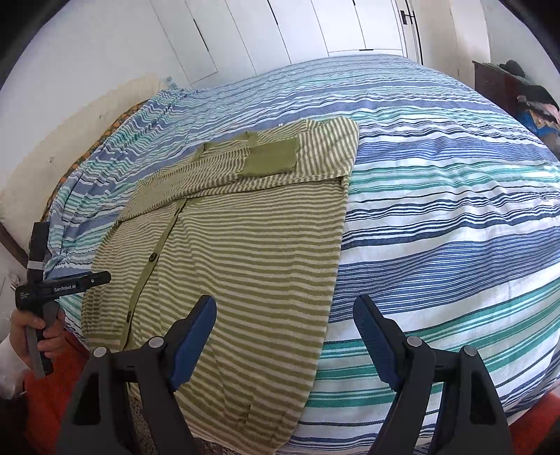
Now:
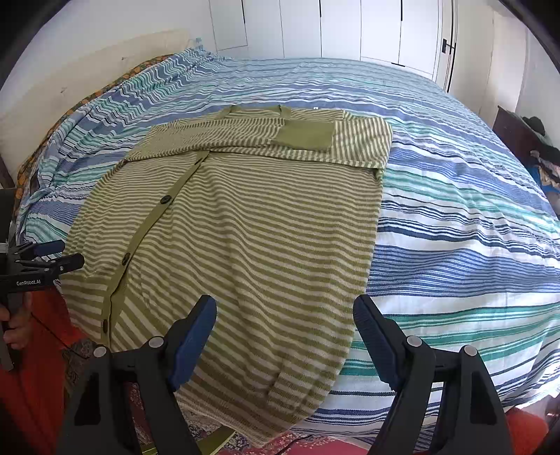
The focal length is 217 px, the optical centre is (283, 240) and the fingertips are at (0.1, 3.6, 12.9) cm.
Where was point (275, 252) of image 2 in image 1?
[240, 295]
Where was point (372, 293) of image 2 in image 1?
[338, 319]
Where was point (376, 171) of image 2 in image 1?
[341, 179]
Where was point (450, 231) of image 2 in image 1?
[431, 225]
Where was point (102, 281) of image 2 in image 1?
[115, 337]
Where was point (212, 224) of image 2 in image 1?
[189, 275]
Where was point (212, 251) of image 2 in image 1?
[190, 300]
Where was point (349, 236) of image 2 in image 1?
[309, 264]
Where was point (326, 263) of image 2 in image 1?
[286, 298]
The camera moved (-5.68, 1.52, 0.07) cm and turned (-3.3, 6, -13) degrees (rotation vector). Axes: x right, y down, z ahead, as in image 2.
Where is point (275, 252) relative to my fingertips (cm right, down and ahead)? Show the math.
Same point in image 1: (240, 295)
Lens distortion: small
Corrected for the turn = (240, 295) rotated by (3.3, -6, 13) degrees = (206, 270)
Disparity in x = 206 - 275 = -69 px
Pixels from centre = 206 - 283 = -77 px
Depth = (focal length × move right - pixels from centre × move ahead) / disparity = (217 × (-5.68) - (-77) × 0.07) / (-69) = (-1232.56 - (-5.39)) / (-69) = -1227.17 / (-69) = 17.8 cm
Right of the camera = (x - centre x) × depth / focal length = (275 - 283) × 17.8 / 217 = -0.7 cm
Down from the camera = (y - centre y) × depth / focal length = (252 - 240) × 17.8 / 217 = 1.0 cm
Offset = (right, down, depth) - fingertips = (-0.7, 1.0, 17.8) - (0.1, 3.6, 12.9) = (-0.8, -2.6, 4.9) cm
Would closing now pinch that exact spot? no
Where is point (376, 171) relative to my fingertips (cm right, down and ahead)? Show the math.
Same point in image 1: (341, 179)
Lens distortion: too large to triangulate
Depth by eye ≈ 23.9 cm
Right of the camera ≈ 11.5 cm
Down from the camera ≈ -8.5 cm
Offset = (right, down, depth) - fingertips = (11.5, -8.5, 23.9) - (0.1, 3.6, 12.9) = (11.4, -12.1, 11.0) cm
Would closing now pinch that exact spot? no
